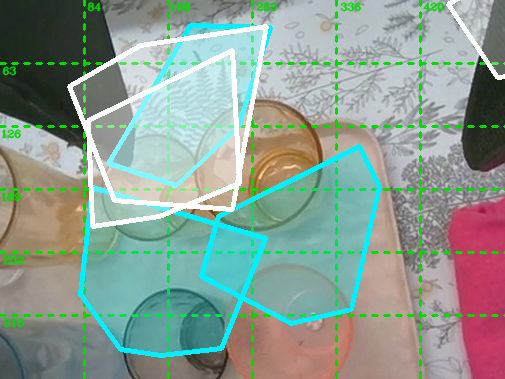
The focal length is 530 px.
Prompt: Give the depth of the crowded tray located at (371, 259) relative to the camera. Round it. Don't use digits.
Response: Thirty-nine centimetres.

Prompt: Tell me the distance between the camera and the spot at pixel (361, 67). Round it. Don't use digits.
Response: Forty-three centimetres.

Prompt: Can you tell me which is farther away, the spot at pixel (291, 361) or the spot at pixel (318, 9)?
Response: The spot at pixel (318, 9).

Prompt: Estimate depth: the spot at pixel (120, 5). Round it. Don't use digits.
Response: Fifty centimetres.

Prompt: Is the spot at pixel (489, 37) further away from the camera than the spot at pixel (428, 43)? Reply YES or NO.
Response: NO.

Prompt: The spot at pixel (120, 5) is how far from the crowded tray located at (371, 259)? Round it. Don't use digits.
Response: Thirty-two centimetres.

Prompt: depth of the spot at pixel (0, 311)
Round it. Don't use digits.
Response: Forty-eight centimetres.

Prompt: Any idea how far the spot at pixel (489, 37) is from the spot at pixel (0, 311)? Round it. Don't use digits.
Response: Forty-seven centimetres.

